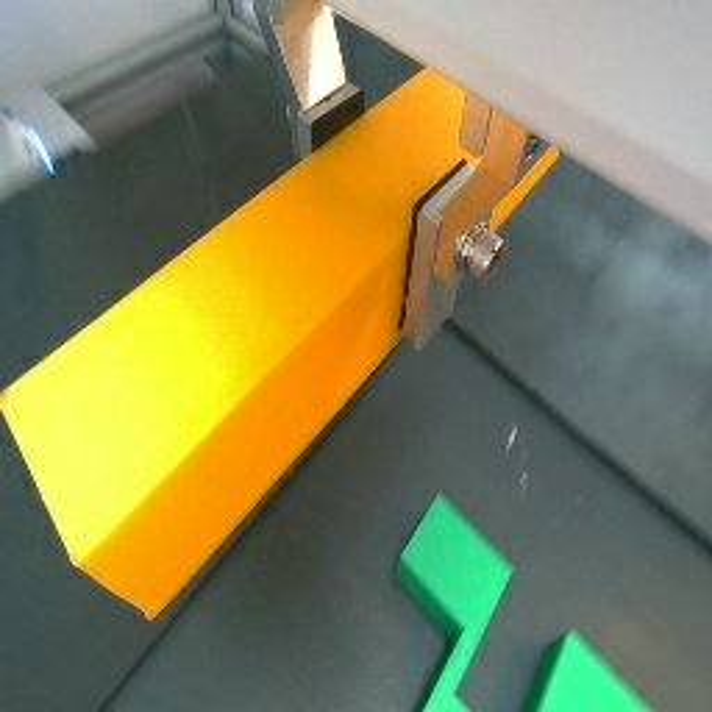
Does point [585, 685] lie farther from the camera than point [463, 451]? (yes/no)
No.
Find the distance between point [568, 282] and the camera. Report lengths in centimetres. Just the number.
37.1
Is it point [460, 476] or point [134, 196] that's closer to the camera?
point [134, 196]
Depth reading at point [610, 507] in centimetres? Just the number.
34.5
